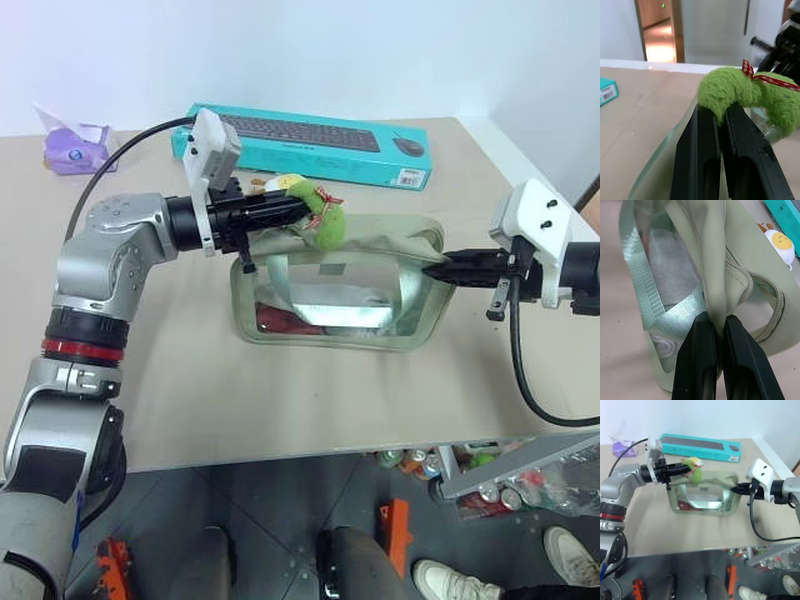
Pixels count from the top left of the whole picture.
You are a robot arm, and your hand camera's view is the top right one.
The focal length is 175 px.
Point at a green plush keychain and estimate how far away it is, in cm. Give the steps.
Location: (752, 95)
Opposite edges: (699, 85), (799, 124)
Apparent span = √((799 − 699)² + (124 − 85)²) = 107 px
Real span ≈ 5.8 cm
Depth = focal length × real span / apparent span = 175 × 5.8 / 107 = 9.5 cm
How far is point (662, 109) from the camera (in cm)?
41.8
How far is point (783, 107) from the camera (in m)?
0.094
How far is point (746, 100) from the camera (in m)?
0.092
